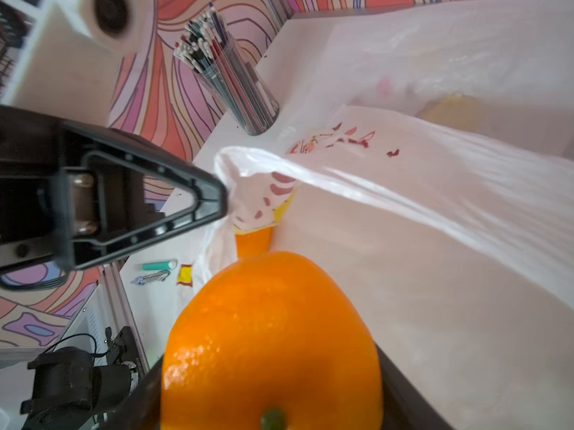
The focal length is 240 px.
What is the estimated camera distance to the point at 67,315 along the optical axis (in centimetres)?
58.4

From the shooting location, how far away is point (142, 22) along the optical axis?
5.13 inches

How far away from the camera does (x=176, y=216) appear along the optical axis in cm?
11.4

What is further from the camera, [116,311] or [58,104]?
[116,311]

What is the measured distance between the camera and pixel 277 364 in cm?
6.5

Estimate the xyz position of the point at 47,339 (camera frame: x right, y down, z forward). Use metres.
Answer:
(-0.618, 0.299, 0.577)

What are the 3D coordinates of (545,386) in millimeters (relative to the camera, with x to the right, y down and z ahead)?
(197, 123, 200)

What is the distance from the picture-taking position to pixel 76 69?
0.12 m

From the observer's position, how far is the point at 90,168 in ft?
0.36

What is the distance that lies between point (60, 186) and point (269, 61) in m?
0.56

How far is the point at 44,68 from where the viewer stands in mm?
106

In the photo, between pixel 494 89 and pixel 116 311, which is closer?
pixel 494 89

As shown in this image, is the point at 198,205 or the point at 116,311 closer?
the point at 198,205

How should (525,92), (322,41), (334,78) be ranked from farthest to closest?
(322,41) > (334,78) > (525,92)

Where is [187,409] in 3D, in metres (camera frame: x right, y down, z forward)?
(-0.025, 0.045, 0.058)

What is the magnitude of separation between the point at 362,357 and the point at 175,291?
1.476 feet

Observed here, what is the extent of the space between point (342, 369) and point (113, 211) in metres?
0.12

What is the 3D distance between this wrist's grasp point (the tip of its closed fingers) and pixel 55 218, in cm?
12.1

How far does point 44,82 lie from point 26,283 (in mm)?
642

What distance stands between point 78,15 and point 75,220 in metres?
0.09

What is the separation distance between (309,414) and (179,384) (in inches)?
1.40

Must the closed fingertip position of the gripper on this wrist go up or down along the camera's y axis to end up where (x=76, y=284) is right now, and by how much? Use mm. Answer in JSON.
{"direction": "down", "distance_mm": 113}

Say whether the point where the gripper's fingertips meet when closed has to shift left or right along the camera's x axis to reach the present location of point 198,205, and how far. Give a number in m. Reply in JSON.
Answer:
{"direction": "left", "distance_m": 0.037}

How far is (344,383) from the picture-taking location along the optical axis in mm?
67

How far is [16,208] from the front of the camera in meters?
0.10

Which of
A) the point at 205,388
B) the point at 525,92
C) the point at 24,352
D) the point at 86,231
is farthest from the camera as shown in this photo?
the point at 24,352

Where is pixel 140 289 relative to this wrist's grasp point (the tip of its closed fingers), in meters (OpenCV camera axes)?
(-0.310, 0.099, 0.400)
